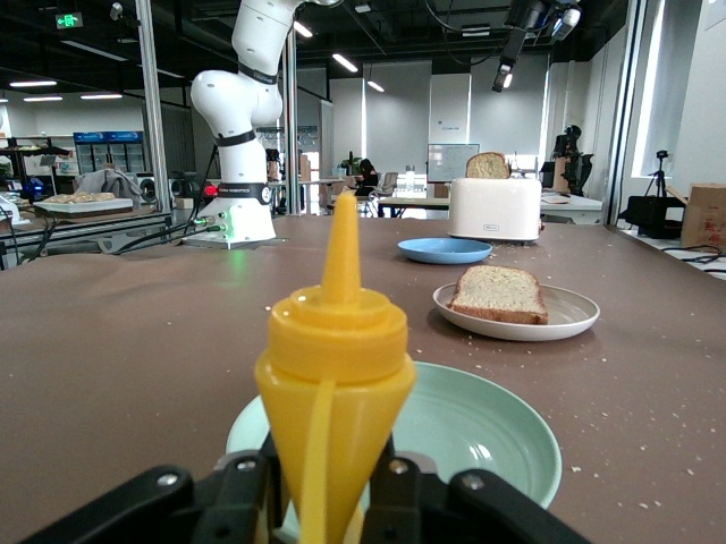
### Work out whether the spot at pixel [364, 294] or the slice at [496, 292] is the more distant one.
The slice at [496, 292]

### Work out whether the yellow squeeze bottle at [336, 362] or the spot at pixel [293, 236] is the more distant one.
The spot at pixel [293, 236]

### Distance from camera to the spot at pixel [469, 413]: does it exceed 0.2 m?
Yes

